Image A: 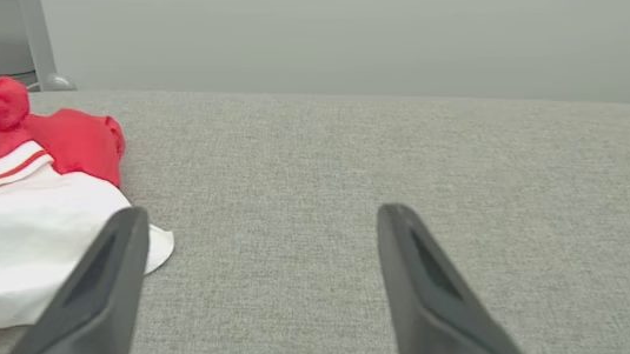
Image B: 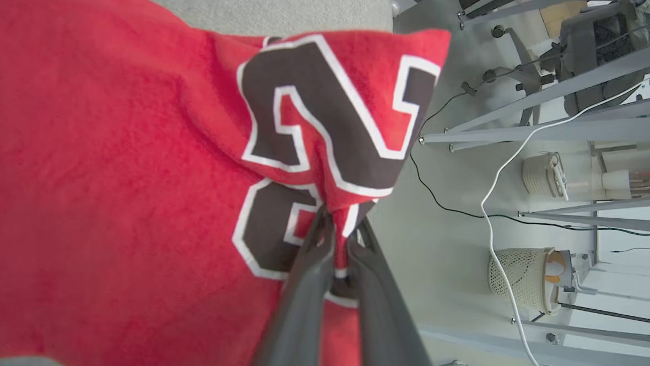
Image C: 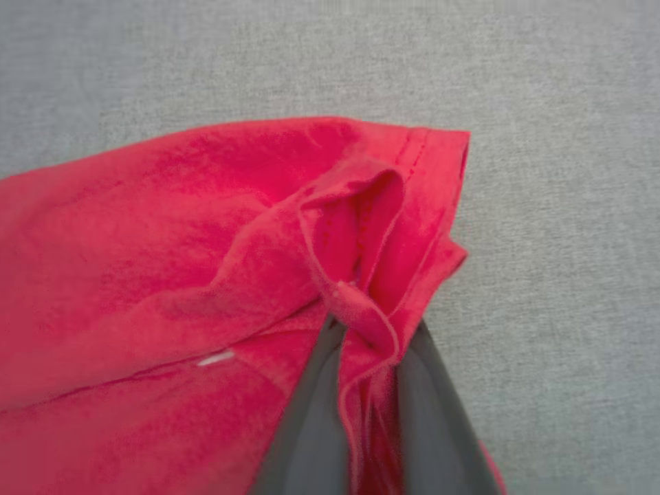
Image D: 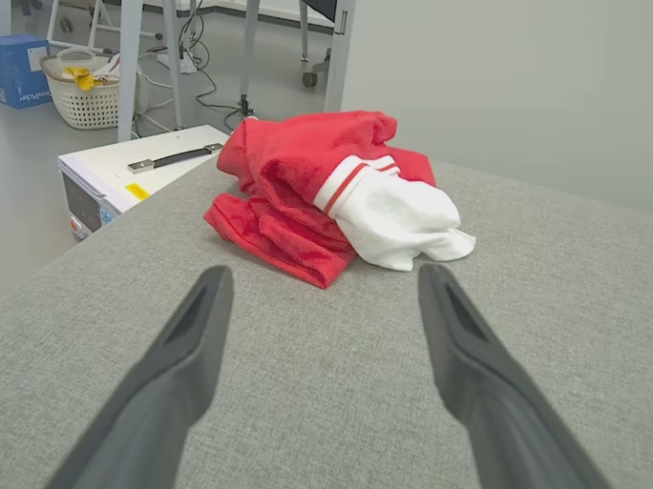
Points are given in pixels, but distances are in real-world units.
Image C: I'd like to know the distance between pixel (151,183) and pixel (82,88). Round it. 7 centimetres
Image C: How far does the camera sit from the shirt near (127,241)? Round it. 13 centimetres
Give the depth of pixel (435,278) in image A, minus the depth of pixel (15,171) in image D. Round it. -96 centimetres
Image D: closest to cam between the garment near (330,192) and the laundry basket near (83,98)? the garment
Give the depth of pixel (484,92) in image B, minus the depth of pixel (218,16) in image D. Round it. -113 centimetres
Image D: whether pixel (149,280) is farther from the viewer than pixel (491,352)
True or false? true
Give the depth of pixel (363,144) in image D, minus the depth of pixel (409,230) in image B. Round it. -67 centimetres
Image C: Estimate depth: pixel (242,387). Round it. 12 centimetres
